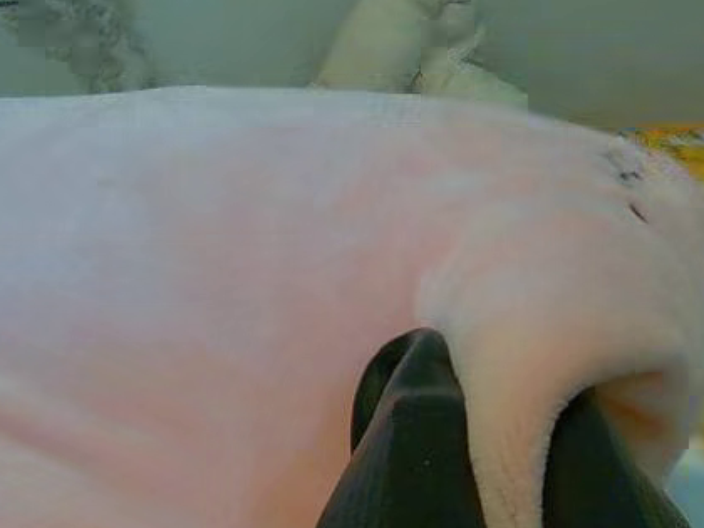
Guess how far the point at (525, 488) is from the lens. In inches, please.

2.3

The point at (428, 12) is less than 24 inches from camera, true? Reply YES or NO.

NO.

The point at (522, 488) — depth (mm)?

58

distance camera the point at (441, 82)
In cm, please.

108.7

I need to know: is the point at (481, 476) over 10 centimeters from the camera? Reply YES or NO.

NO.

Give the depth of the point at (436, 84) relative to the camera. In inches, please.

42.9

